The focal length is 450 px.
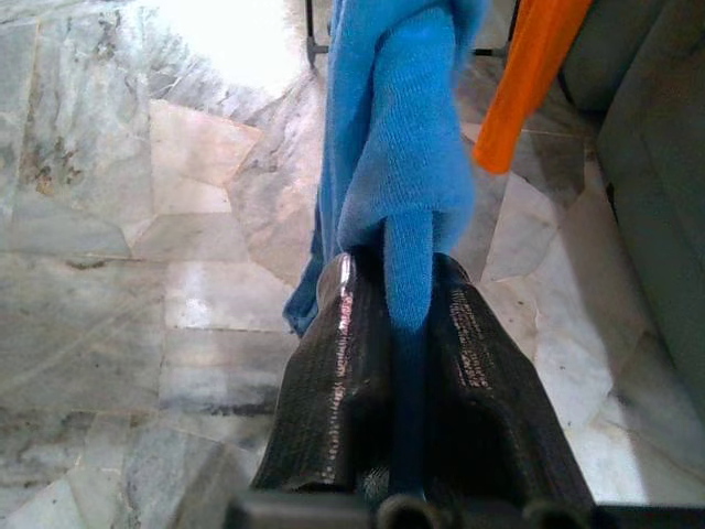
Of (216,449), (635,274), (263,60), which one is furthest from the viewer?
(263,60)

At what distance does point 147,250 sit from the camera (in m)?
0.909

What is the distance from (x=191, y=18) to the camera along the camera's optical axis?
51.76 inches

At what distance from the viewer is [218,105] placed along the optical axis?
1128mm

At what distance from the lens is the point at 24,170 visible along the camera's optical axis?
3.324ft

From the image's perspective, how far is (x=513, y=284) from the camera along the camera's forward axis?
88.7 cm

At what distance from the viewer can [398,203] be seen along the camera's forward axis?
0.076 meters

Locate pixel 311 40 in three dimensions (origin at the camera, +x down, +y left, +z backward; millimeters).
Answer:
(-578, 107, -1194)

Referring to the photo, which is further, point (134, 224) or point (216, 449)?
point (134, 224)

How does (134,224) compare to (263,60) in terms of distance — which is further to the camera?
(263,60)

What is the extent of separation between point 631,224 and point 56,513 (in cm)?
110.2

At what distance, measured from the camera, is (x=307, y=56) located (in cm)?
123.5

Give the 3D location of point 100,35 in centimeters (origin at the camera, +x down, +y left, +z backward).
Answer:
(-62.4, 70.6, -126.6)

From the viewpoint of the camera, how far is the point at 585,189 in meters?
1.010

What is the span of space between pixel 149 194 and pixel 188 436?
0.526 metres

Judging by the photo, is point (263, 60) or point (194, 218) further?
point (263, 60)

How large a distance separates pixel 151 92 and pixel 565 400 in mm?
1176

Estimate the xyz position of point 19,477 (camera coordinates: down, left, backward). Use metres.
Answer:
(0.347, 0.522, -0.710)

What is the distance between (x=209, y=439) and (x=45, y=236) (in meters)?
0.559

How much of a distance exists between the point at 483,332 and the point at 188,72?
4.315ft

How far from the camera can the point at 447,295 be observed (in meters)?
0.073

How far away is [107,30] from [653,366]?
157.8 centimetres

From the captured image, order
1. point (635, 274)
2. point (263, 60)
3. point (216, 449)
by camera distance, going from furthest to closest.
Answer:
point (263, 60) → point (635, 274) → point (216, 449)
